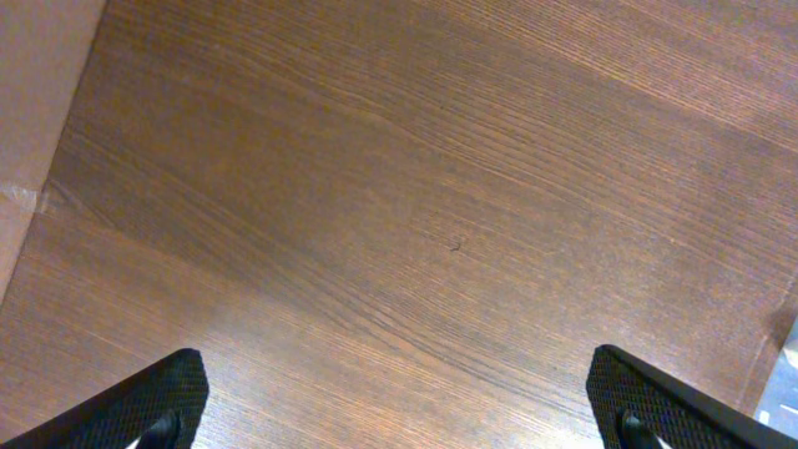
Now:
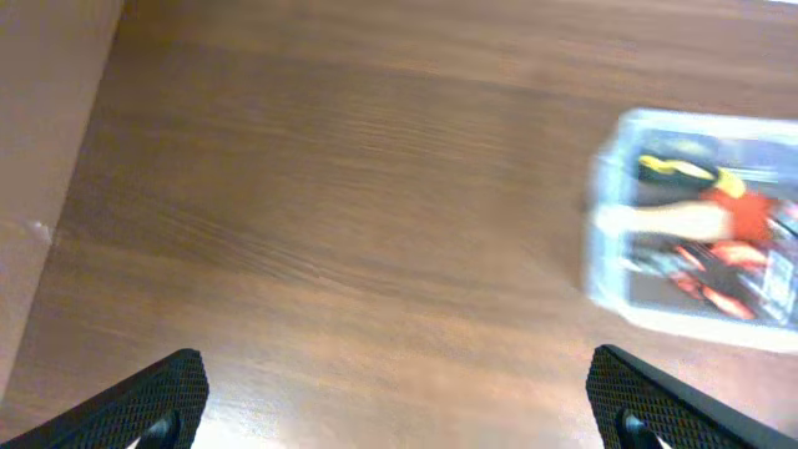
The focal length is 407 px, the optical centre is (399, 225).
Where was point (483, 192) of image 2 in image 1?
[640, 272]
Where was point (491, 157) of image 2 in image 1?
[665, 226]
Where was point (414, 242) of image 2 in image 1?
[530, 319]
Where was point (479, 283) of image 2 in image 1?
hidden
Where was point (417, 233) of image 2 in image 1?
[536, 308]
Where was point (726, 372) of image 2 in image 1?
out of view
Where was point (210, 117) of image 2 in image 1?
[273, 72]
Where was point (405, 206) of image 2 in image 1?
[530, 267]
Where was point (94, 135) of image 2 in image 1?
[101, 61]
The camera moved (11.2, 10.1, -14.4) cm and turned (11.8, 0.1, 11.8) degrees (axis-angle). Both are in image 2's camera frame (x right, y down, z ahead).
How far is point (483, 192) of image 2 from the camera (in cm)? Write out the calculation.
In image 1: (640, 272)
Lens distortion: small
With the camera's turn undone = (640, 272) rotated by (-11.8, -0.1, -11.8) degrees = (660, 306)
Shift in x = 660 - 483 = 177 px
Pixels from centre = 660 - 399 = 261 px
Depth = (focal length * move right - pixels from centre * move ahead) / shift = (407 * 11.2 - 261 * (-14.4)) / 177 = (4558.4 - (-3758.4)) / 177 = 8316.8 / 177 = 47.0 cm
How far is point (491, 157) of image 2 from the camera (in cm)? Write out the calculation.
In image 1: (665, 226)
Lens distortion: small
With the camera's turn undone = (665, 226) rotated by (-11.8, -0.1, -11.8) degrees = (669, 255)
Shift in x = 669 - 491 = 178 px
Pixels from centre = 669 - 399 = 270 px
Depth = (focal length * move right - pixels from centre * move ahead) / shift = (407 * 11.2 - 270 * (-14.4)) / 178 = (4558.4 - (-3888)) / 178 = 8446.4 / 178 = 47.5 cm
